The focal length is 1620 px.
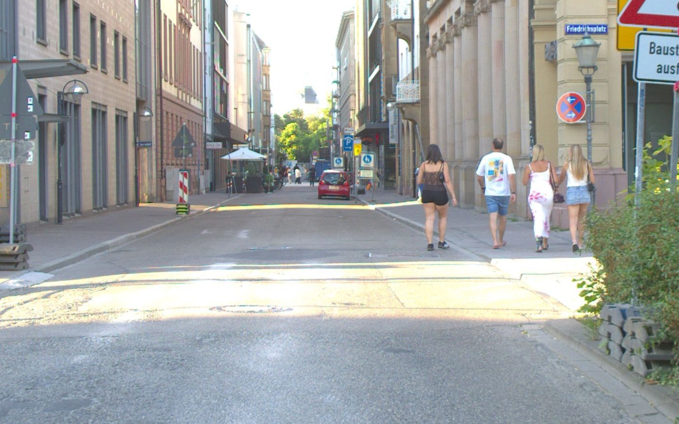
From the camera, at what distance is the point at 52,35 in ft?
126

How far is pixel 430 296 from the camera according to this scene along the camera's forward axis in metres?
17.2

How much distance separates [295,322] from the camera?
14415mm

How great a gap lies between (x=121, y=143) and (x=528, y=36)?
17.5 meters

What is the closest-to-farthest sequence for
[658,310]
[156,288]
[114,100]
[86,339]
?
1. [658,310]
2. [86,339]
3. [156,288]
4. [114,100]

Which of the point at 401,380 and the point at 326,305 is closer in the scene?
the point at 401,380

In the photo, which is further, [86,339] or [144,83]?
[144,83]

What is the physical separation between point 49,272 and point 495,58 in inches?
984

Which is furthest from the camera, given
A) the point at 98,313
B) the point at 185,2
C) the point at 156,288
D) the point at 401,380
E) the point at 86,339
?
the point at 185,2

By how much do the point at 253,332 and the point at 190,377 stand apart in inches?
103

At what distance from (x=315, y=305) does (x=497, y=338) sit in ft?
8.58

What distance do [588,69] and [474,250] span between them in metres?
7.32

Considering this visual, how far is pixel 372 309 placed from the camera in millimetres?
15665

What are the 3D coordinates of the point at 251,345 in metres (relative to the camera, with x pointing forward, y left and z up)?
(12.94, 0.70, -1.06)

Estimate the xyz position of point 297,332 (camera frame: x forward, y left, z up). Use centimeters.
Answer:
(1371, 36, -102)

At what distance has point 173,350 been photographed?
41.7ft

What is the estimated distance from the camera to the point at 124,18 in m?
52.7

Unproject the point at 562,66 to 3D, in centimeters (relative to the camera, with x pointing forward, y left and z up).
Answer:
(3523, -486, 315)

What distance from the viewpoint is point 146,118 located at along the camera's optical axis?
193 ft

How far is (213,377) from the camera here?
1112 centimetres

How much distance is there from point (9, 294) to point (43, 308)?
8.50ft

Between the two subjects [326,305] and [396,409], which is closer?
[396,409]

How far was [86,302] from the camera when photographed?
55.9 feet
